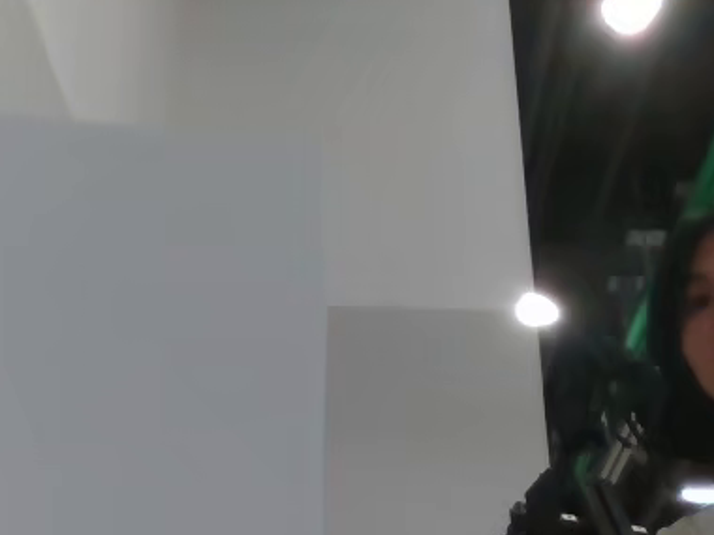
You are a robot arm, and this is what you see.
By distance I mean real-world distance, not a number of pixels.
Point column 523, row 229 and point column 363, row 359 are 1.4 feet apart.
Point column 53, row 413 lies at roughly 3.0 feet from the camera.
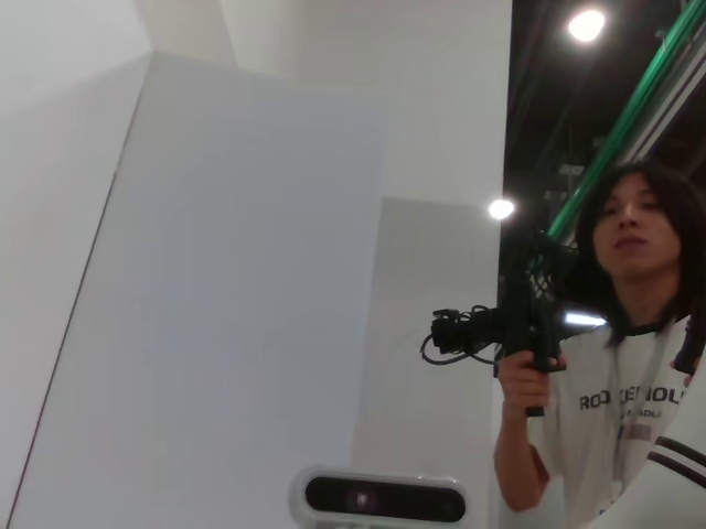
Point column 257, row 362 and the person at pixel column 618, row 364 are 1.9 feet apart.
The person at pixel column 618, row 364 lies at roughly 3.5 feet from the camera.
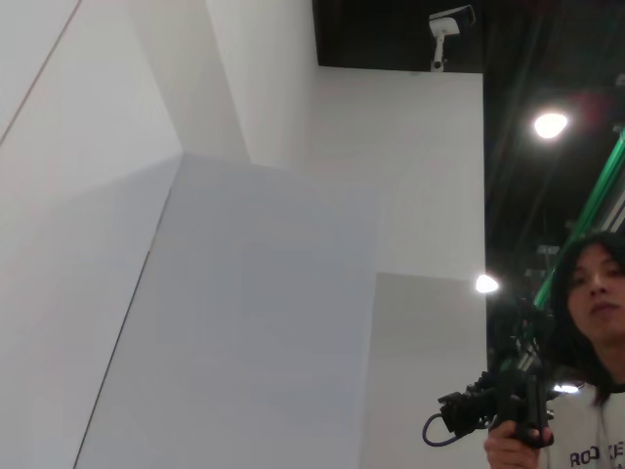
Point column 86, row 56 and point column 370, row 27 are 6.8 feet apart.
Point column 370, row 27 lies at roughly 8.7 feet from the camera.
